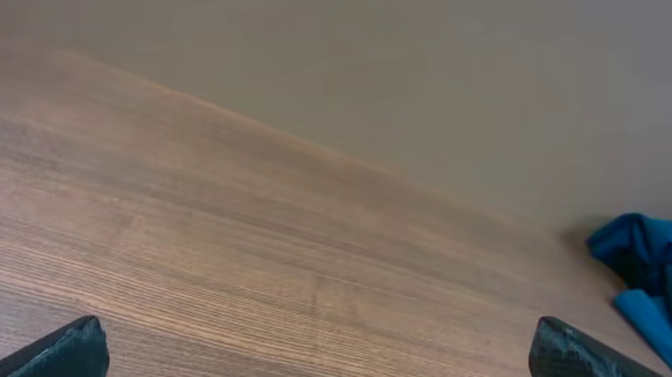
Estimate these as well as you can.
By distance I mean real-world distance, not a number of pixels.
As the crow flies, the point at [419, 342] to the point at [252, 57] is 0.399 meters.
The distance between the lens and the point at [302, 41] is 0.556 meters.
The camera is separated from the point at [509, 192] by 0.695 meters.
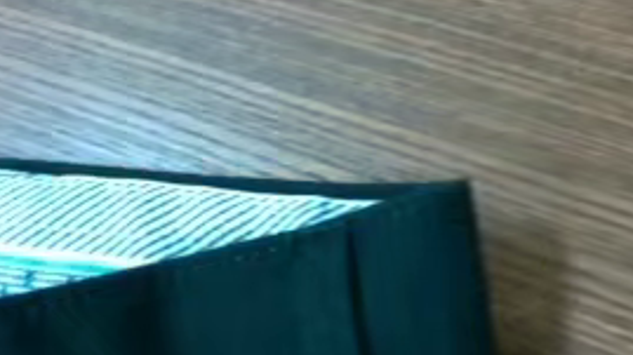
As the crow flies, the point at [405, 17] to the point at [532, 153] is 0.043 meters.
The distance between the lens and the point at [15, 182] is 0.180 meters.
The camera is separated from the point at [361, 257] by 0.147 meters.
